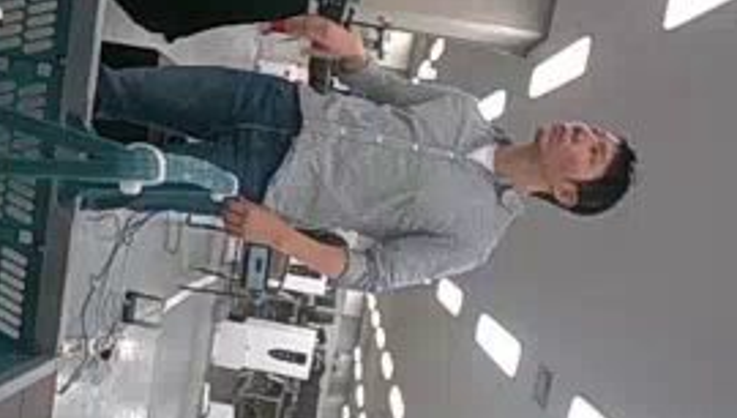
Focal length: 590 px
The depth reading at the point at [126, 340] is 319 cm.
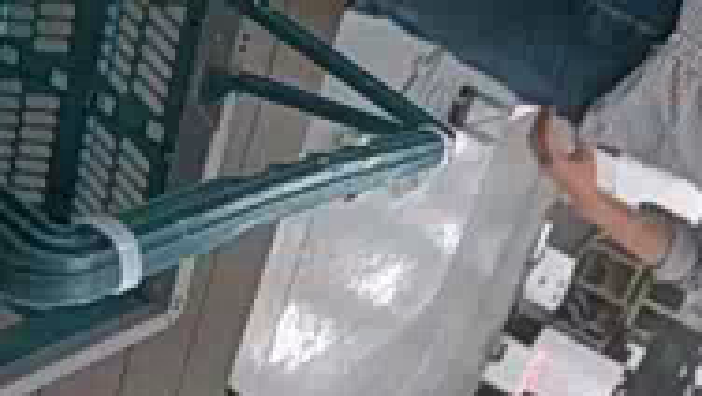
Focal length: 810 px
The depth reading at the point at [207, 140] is 39 cm.
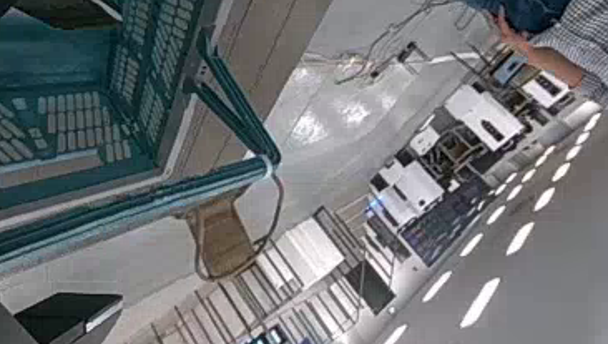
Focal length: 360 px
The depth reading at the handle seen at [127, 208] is 20 cm.
